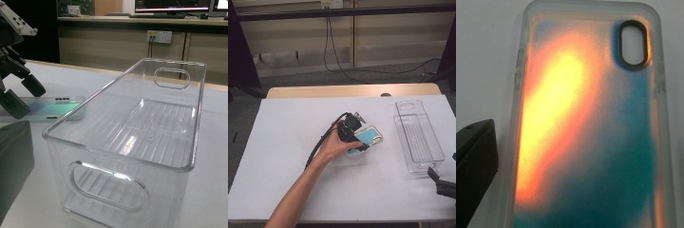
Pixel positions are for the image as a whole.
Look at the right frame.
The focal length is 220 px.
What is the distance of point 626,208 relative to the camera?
103 mm

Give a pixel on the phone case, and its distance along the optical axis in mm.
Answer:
[588, 126], 113 mm

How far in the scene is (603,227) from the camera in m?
0.100

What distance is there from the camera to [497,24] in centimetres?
12.8

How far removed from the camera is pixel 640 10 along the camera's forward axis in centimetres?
13.6

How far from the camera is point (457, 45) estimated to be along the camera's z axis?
0.122 metres

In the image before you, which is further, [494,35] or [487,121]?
[494,35]

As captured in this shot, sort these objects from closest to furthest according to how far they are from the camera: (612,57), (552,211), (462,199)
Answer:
(462,199)
(552,211)
(612,57)

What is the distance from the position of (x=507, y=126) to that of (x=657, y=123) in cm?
7.7

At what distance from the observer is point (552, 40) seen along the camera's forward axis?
12.6 cm

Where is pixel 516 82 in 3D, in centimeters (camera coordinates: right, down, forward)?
(-2.8, -1.7, 11.8)

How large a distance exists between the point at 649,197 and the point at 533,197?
0.179 ft

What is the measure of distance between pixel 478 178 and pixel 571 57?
0.079 metres

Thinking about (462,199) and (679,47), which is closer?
(462,199)

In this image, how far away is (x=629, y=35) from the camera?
0.428ft

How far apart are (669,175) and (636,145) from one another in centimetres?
2.1

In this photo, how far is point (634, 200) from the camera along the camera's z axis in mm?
104

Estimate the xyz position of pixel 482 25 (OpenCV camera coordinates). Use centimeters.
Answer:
(-5.0, -5.1, 12.7)
